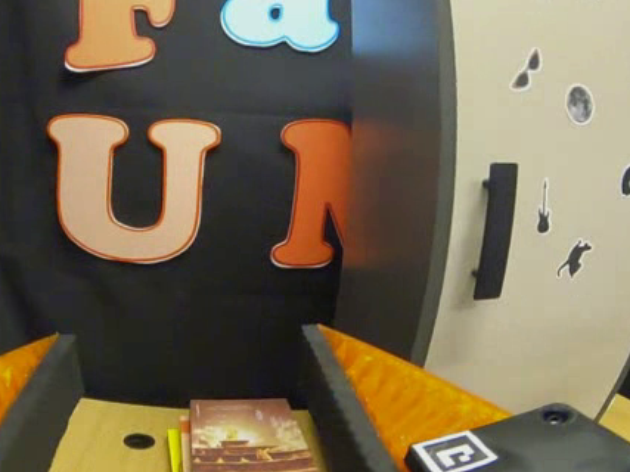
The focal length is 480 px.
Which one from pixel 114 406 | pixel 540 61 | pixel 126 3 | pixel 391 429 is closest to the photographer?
pixel 391 429

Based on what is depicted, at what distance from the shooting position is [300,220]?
2.967ft

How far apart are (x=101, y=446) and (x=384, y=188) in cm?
70.9

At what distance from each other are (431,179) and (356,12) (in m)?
0.398

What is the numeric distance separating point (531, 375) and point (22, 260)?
3.038 feet

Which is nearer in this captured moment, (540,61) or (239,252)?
(540,61)

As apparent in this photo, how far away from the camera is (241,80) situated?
832mm

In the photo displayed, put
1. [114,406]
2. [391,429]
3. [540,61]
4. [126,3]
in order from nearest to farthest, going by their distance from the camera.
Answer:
[391,429], [540,61], [126,3], [114,406]

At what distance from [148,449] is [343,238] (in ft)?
1.937

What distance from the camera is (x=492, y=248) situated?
43.3 centimetres

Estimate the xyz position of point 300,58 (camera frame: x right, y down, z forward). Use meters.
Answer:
(-0.018, -0.383, 0.848)

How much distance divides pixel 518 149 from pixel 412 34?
0.615 ft

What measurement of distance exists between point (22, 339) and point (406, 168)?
885 millimetres

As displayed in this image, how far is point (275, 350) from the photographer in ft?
3.172

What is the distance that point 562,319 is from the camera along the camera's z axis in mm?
521

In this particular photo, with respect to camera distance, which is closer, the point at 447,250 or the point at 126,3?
the point at 447,250

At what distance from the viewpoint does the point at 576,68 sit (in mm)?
444

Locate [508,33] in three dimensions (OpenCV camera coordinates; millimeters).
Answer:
(212, -213, 416)

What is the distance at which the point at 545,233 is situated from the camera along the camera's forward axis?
0.479m

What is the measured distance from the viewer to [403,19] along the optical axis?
19.64 inches

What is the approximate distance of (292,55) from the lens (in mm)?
845

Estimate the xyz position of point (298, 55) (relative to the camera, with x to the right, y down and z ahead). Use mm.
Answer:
(-21, -390, 847)

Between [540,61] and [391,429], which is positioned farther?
[540,61]
